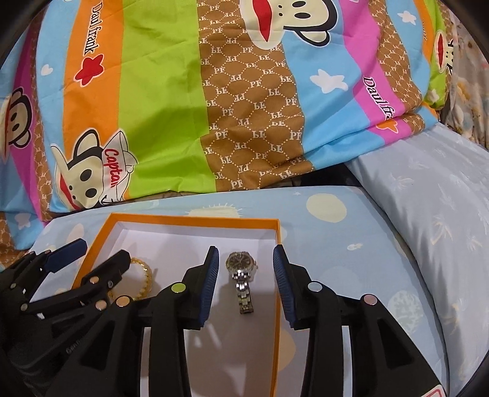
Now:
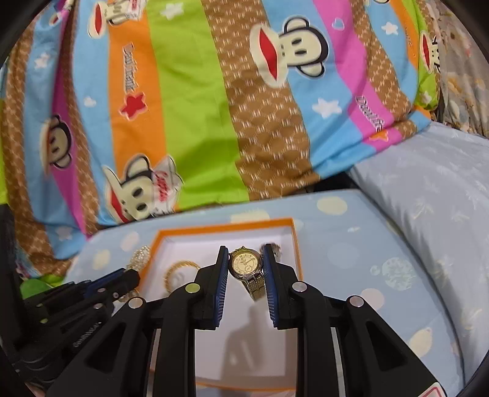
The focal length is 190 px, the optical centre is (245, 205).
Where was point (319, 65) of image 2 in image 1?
[324, 33]
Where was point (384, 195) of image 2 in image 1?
[398, 205]
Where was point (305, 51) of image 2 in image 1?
[308, 15]
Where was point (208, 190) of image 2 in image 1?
[165, 174]
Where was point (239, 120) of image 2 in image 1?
[212, 84]
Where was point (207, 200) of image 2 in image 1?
[163, 187]
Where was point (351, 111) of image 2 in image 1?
[357, 91]
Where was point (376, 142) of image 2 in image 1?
[384, 132]
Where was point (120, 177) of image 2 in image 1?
[68, 157]
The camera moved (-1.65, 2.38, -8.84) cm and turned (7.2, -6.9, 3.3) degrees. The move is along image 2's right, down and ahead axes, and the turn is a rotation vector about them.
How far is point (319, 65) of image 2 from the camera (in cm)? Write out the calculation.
Same point in image 1: (324, 33)
Lens distortion: too large to triangulate
Estimated depth ~ 32.6 cm
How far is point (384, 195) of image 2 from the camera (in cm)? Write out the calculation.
Same point in image 1: (398, 205)
Lens distortion: too large to triangulate
Estimated depth ~ 23.3 cm
